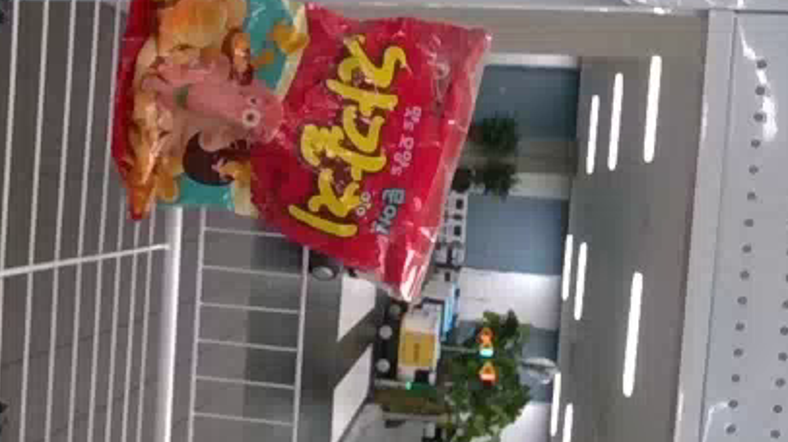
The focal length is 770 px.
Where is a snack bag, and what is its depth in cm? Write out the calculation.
Position in the image: (301, 117)
Edge pixels: (119, 73), (452, 167)
Apparent size = sqrt((452 - 119)^2 + (167 - 73)^2) = 346 px
True size ≈ 20.9 cm
Distance from the camera = focal length * true size / apparent size = 770 * 20.9 / 346 = 46.5 cm
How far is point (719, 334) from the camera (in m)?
0.47
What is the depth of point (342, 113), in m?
0.44
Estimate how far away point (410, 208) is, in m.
0.47
